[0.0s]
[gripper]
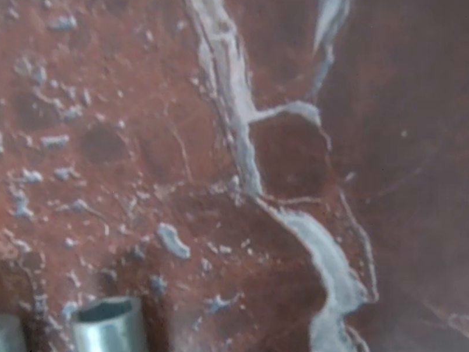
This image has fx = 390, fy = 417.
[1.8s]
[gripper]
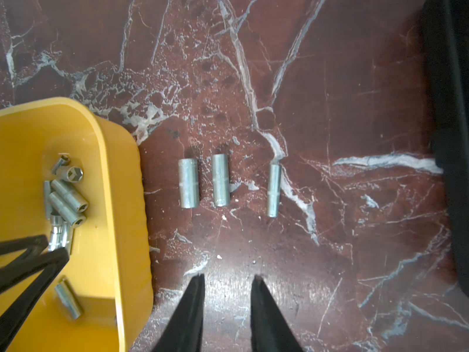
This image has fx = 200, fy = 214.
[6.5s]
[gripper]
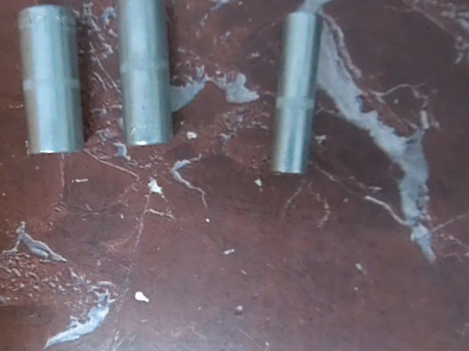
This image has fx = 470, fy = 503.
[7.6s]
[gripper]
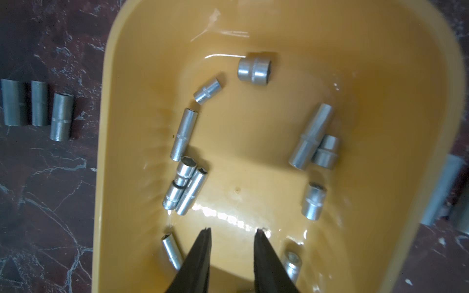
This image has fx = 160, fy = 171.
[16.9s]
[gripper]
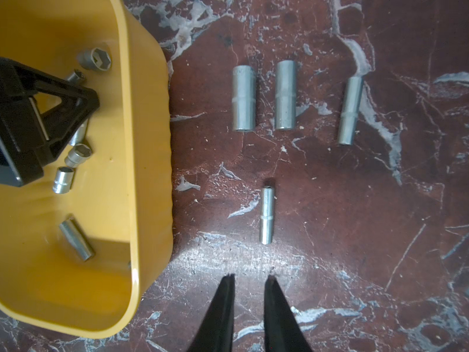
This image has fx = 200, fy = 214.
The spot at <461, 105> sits 0.132 m from the camera.
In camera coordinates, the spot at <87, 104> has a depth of 0.193 m.
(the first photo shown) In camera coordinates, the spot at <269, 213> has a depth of 0.097 m.
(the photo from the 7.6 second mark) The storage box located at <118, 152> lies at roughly 0.112 m from the camera.
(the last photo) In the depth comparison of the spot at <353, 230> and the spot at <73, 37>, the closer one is the spot at <353, 230>.
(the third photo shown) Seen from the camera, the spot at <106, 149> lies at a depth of 0.172 m.
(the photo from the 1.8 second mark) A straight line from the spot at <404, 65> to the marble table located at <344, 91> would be 0.050 m long.
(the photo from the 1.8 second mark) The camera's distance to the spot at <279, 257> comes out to 0.204 m.
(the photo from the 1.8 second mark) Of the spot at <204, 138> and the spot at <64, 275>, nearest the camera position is the spot at <204, 138>.
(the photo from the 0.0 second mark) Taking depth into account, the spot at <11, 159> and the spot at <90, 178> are 0.021 m apart.
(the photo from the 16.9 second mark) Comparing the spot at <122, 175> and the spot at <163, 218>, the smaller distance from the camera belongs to the spot at <163, 218>.
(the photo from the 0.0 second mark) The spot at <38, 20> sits 0.101 m from the camera.
